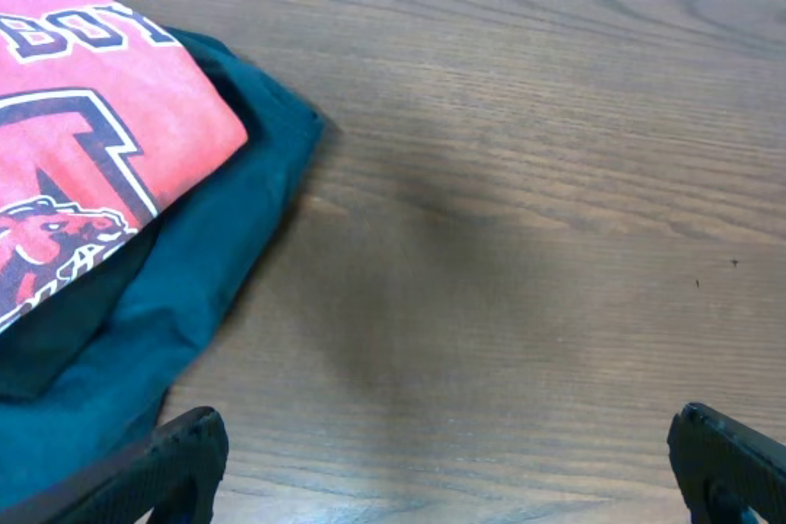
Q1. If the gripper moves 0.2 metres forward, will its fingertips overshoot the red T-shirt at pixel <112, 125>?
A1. yes

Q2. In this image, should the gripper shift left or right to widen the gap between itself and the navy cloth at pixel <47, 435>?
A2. right

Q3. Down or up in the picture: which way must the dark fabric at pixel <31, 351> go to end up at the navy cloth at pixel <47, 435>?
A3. down

